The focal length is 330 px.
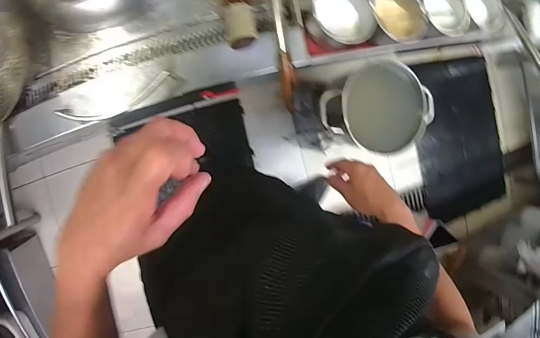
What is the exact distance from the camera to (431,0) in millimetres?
565

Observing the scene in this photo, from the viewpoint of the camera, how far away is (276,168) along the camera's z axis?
1489mm

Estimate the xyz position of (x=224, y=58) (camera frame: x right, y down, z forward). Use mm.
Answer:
(-96, -211, 626)

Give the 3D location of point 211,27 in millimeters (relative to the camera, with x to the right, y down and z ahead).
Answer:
(-137, -295, 660)

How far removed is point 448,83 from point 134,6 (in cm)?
156.8

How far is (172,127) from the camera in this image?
0.25 m

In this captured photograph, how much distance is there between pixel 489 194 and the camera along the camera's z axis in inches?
64.20

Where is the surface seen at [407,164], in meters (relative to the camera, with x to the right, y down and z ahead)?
(0.685, -0.017, 1.568)

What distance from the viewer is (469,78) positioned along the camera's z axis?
157.4cm

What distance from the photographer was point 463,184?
162.8cm

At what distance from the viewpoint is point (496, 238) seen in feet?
4.88

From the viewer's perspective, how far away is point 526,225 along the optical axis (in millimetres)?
1430

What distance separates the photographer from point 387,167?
1.59m

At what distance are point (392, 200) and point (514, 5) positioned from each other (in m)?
0.74
